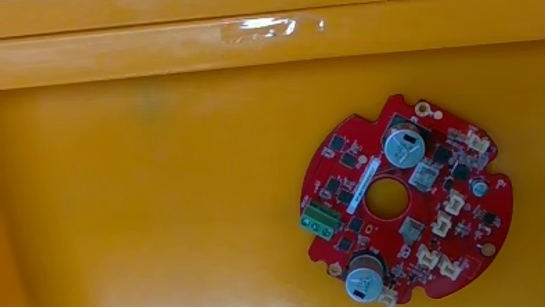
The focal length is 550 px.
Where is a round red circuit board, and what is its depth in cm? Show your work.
Position in the image: (453, 219)
Edges: (330, 133), (480, 273)
Apparent size = sqrt((480 - 330)**2 + (273 - 133)**2) = 205 px
Physical size ~ 9.1 cm
Distance from the camera = focal length * physical size / apparent size = 550 * 9.1 / 205 = 24.4 cm
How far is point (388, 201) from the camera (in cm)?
24.4
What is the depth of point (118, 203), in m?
0.25
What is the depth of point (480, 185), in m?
0.23
